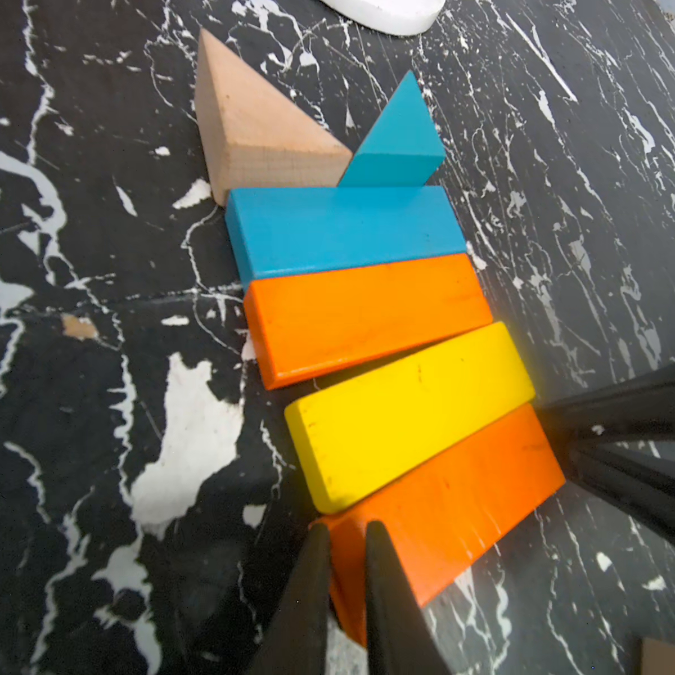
Is the wood triangle at column 255, row 129 within a radius of 11 in around the gripper fingertips? (yes/no)
yes
Depth of the skewed yellow bar at column 412, row 409 from the viewer? Give it in inches. A rough figure will do.
4 in
Can you confirm the jaws are lined up with the blue triangle at column 400, row 140 to within 1 in? (yes/no)
no
